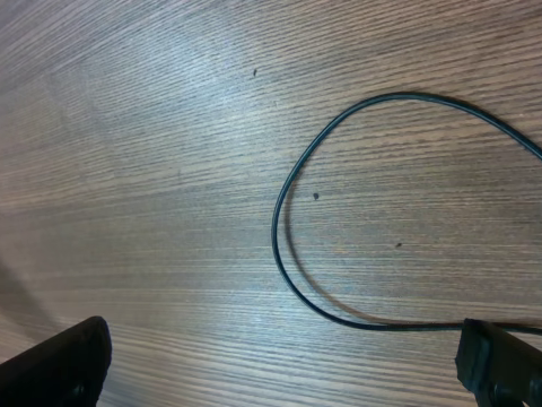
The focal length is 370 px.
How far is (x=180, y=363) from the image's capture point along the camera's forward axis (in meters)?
0.324

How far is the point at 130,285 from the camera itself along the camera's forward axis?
12.66 inches

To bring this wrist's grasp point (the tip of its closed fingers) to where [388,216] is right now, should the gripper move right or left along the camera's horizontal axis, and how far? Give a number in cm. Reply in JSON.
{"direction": "right", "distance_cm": 6.0}

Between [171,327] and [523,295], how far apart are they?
258 millimetres

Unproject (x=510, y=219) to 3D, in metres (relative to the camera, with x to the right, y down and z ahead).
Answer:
(0.116, 0.008, 0.170)

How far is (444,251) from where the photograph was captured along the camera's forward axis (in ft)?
0.621

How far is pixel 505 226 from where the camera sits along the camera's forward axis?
0.172m

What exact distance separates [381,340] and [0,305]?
45.1 centimetres

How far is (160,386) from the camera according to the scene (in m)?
0.348

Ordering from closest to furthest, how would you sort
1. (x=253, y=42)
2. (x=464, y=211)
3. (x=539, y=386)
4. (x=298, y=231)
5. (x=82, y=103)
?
(x=539, y=386), (x=464, y=211), (x=253, y=42), (x=298, y=231), (x=82, y=103)

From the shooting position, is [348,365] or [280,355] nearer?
[348,365]

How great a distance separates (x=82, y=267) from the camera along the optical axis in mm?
345

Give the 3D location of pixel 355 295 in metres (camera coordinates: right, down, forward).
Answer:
(0.052, 0.057, 0.222)

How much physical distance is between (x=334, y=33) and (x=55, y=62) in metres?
0.218

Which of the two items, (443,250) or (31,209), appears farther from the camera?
(31,209)

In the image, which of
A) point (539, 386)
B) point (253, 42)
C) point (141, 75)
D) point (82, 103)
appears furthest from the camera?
point (82, 103)

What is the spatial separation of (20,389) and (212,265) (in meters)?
0.204

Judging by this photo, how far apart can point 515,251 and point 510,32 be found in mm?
101

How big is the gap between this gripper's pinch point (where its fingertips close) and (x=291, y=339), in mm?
173

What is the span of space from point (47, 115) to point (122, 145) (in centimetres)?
8.2

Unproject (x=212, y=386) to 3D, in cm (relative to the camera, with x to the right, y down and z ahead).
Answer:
(-4.9, 15.5, 31.2)

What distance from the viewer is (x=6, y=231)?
0.389 metres

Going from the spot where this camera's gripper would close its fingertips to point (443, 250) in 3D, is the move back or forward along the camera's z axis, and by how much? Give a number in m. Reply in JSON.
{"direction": "forward", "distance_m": 0.095}

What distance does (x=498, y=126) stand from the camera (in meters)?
0.159

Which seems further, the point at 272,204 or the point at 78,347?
the point at 272,204

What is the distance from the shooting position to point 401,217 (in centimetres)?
19.5

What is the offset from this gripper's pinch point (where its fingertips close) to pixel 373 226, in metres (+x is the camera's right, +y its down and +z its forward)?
(0.053, -0.022, 0.109)
